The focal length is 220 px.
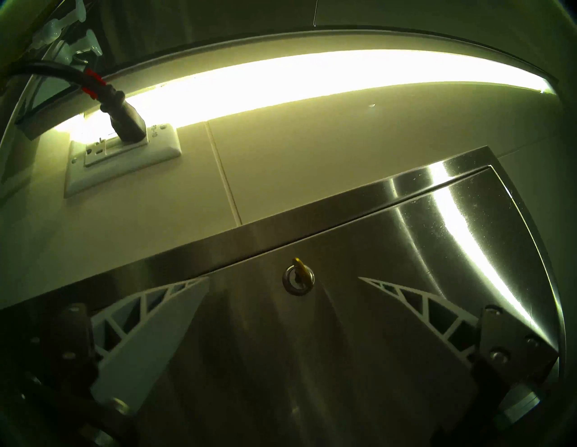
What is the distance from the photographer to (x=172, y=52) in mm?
166

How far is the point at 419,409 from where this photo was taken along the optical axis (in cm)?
12.3

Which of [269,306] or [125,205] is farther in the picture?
[125,205]

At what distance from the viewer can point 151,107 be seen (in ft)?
0.708

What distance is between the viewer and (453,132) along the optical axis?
0.231m

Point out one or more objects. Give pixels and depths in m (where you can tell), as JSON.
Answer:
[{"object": "small brass-coloured key", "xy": [298, 271], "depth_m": 0.149}, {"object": "tall brushed-steel towel dispenser", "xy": [390, 281]}]

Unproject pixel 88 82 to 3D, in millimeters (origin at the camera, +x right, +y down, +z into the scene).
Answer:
(-145, -103, 126)

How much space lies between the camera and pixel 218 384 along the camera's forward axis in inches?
4.96

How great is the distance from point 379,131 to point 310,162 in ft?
0.288

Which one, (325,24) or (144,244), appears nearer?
(144,244)

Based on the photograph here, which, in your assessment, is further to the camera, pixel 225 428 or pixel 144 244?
pixel 144 244

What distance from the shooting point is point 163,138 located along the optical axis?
192 mm

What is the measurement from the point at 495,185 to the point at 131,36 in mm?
387

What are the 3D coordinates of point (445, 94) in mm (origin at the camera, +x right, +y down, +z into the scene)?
(224, -178, 261)

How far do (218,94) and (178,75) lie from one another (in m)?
0.049

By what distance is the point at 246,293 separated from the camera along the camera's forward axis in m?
0.148

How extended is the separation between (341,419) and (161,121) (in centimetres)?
29.2

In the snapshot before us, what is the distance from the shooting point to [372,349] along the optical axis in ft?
0.454
